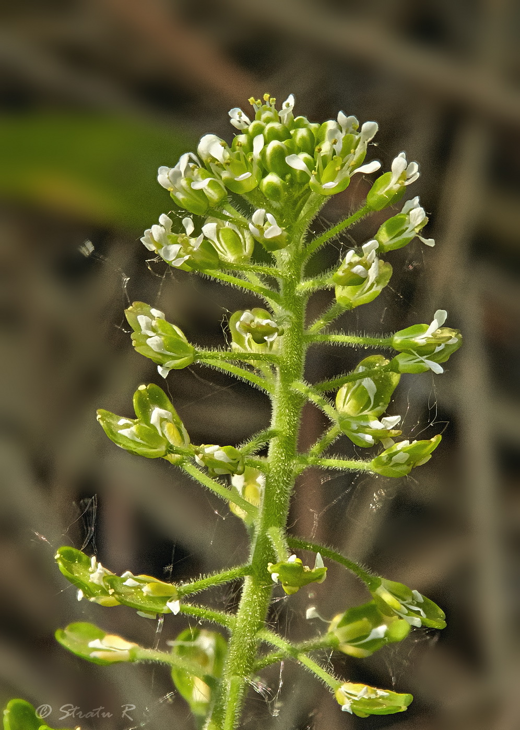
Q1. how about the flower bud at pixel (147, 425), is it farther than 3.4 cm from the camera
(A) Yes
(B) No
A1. A

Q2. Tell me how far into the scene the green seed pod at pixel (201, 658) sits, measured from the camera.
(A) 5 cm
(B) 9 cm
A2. A

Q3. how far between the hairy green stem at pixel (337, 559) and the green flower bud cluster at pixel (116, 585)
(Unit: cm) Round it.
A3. 1 cm

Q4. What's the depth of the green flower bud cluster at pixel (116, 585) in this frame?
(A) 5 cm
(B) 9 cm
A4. A

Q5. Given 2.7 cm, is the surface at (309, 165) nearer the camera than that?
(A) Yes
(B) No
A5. B

